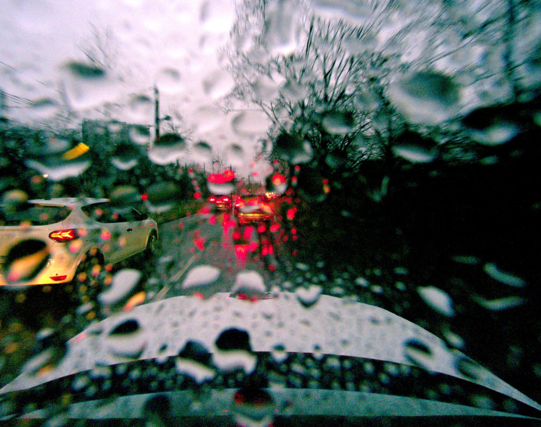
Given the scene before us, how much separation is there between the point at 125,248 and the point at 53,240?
5.08ft

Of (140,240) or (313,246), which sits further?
(313,246)

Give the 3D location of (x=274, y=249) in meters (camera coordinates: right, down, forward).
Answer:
(0.14, 1.47, 11.27)

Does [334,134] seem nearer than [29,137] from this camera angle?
Yes

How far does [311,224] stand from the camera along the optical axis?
1091cm

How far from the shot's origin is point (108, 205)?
4.77m

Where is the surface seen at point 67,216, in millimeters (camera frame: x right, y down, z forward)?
(-2861, 42, 3442)

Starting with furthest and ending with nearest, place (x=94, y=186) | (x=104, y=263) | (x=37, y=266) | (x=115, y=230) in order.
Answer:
(x=94, y=186) > (x=115, y=230) > (x=104, y=263) > (x=37, y=266)

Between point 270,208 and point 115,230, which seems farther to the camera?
point 270,208

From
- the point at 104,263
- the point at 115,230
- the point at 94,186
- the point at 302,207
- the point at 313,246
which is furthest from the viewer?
the point at 94,186

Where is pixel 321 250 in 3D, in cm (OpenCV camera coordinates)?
(133, 95, 721)

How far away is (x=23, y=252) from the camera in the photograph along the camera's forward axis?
2.95m

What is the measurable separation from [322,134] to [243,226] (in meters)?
7.12

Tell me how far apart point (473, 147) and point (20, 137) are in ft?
134

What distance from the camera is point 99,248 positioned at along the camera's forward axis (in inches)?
166

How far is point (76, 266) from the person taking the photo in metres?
3.69

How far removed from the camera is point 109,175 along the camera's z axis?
10352 millimetres

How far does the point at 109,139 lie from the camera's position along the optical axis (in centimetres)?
1033

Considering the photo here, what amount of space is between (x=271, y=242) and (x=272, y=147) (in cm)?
1879

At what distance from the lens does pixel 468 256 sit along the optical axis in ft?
14.4

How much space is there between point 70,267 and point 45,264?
543mm

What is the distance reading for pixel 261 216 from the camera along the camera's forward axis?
11.3 metres

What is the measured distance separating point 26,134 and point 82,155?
16560 millimetres
